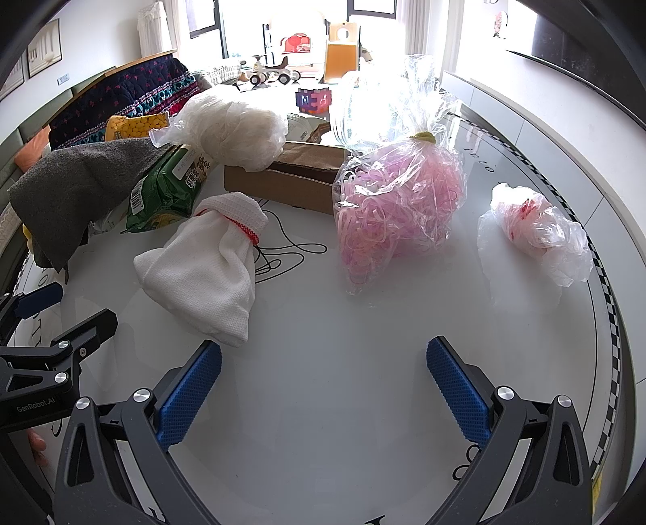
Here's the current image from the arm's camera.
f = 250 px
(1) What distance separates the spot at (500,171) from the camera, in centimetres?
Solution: 21.8 centimetres
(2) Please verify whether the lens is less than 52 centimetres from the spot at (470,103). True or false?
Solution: false
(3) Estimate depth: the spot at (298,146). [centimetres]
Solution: 16.4 centimetres
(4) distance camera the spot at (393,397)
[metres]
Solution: 0.094 metres
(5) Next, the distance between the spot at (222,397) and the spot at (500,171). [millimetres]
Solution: 331 millimetres
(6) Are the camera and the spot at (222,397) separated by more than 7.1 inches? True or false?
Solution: false
